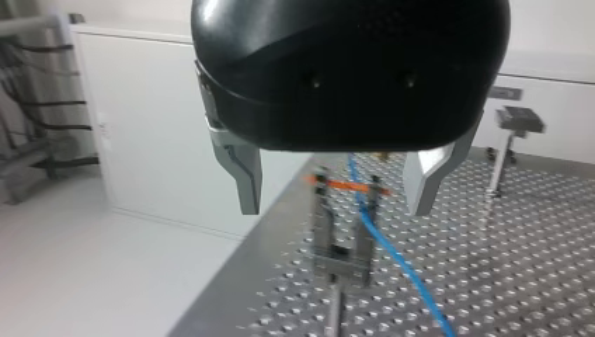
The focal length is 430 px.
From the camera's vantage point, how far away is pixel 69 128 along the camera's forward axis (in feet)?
6.05

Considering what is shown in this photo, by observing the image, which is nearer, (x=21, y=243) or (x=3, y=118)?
(x=21, y=243)

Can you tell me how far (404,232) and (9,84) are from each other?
1.79m

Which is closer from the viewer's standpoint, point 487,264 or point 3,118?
point 487,264

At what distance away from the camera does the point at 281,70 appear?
7.7 centimetres

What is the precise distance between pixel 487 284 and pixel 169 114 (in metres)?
1.24

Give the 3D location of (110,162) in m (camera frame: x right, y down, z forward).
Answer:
(-0.717, -0.073, 1.597)

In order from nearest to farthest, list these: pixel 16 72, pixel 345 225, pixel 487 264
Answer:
pixel 487 264
pixel 345 225
pixel 16 72

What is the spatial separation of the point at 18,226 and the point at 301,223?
1.57 meters

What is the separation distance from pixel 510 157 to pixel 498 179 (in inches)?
5.01

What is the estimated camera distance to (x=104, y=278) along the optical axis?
1380 millimetres

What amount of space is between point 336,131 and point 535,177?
1.948ft

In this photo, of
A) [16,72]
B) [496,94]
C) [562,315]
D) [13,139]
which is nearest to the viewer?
[562,315]

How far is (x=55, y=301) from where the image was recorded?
129.0 centimetres

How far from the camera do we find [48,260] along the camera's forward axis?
4.756ft

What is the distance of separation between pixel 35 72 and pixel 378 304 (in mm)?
1848

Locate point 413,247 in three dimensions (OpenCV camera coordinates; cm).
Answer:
(11.3, 6.8, 43.6)

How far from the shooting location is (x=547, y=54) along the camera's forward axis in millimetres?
1166

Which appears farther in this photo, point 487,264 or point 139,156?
point 139,156

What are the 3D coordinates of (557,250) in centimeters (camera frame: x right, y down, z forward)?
(26.4, 7.1, 44.2)

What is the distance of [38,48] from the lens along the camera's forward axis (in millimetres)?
1650

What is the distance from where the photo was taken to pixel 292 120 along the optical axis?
86 mm

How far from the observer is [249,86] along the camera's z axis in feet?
0.27
